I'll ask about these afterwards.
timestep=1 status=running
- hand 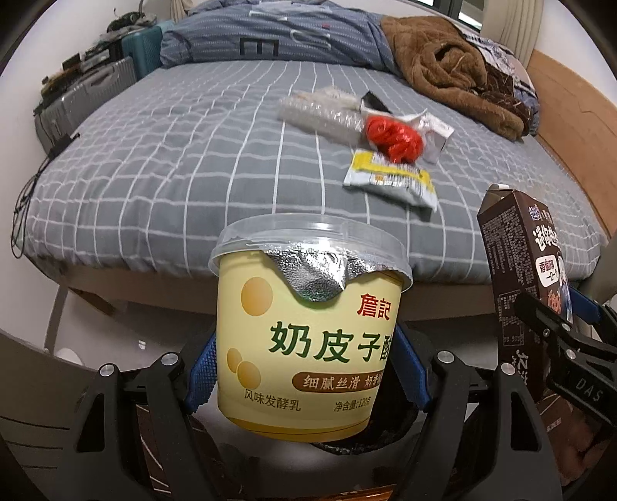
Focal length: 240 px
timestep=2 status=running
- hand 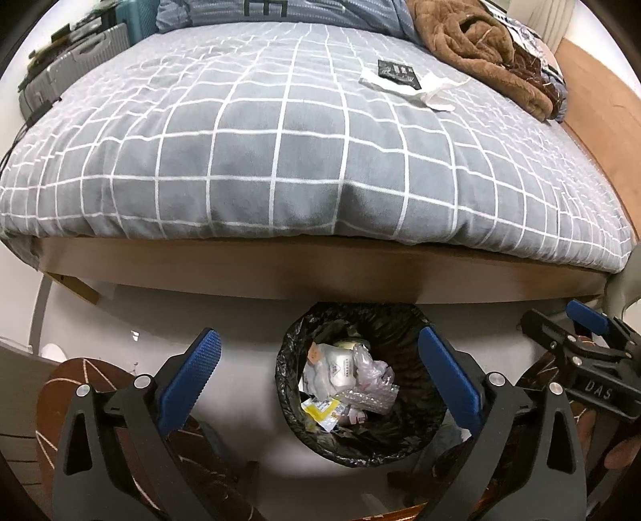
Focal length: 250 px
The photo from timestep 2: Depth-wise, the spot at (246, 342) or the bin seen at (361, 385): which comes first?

The bin seen at (361, 385).

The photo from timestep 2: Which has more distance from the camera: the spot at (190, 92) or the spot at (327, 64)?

The spot at (327, 64) lies farther out.

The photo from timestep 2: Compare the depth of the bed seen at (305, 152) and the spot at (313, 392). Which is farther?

The more distant is the spot at (313, 392).

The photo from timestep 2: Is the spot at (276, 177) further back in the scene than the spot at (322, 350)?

nope

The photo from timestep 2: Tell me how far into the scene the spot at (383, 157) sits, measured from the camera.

166mm from the camera.

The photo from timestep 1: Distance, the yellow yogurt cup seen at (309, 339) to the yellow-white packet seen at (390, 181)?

My estimate is 222mm.

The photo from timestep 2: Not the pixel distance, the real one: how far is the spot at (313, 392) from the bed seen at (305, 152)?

~411mm

